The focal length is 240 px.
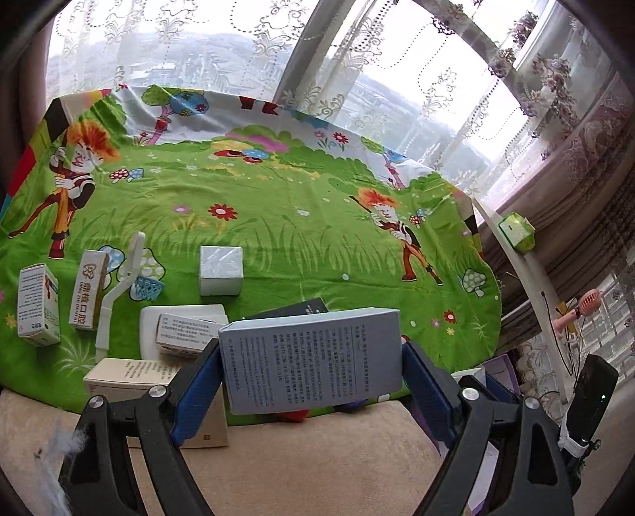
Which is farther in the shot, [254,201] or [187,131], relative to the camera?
[187,131]

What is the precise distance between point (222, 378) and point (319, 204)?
35.8 centimetres

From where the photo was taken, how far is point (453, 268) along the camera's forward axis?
1.452 ft

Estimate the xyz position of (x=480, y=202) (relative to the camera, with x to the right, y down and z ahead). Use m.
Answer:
(0.543, -0.234, 0.635)

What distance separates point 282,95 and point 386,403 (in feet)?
2.217

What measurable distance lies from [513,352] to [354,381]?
1977mm

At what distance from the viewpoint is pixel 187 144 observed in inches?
15.07

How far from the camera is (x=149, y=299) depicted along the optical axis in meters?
0.200

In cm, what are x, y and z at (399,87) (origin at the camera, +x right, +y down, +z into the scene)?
(23.7, -51.3, 49.6)

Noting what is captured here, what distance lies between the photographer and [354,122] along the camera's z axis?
58.7cm

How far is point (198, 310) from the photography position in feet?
0.671

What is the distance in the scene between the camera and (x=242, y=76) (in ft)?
1.423

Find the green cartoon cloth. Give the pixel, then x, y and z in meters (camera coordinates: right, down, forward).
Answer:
[278,206], at (-0.053, -0.103, 0.363)

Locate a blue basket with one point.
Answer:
[148,287]

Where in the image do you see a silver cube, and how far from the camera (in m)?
(220, 270), 0.221 m

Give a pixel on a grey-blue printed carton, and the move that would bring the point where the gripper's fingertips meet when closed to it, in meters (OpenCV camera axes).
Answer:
[314,357], offset (0.001, 0.000, -0.033)

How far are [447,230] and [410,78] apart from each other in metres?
0.433

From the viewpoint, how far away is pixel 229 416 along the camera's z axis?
0.176 meters

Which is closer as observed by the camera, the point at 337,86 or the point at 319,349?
the point at 319,349

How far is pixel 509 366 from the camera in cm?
37.3
